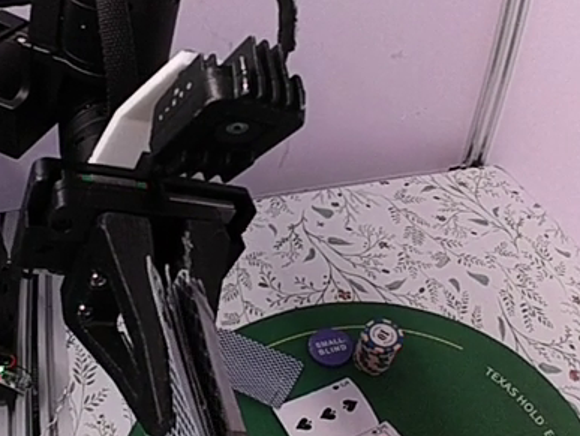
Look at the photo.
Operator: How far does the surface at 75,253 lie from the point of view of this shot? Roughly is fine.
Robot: ~19 cm
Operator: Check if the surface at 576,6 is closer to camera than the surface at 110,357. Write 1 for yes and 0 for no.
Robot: 0
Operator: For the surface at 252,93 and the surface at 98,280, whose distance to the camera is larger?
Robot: the surface at 98,280
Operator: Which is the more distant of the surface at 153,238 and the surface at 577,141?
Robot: the surface at 577,141
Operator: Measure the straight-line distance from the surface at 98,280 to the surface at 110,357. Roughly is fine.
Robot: ~3 cm
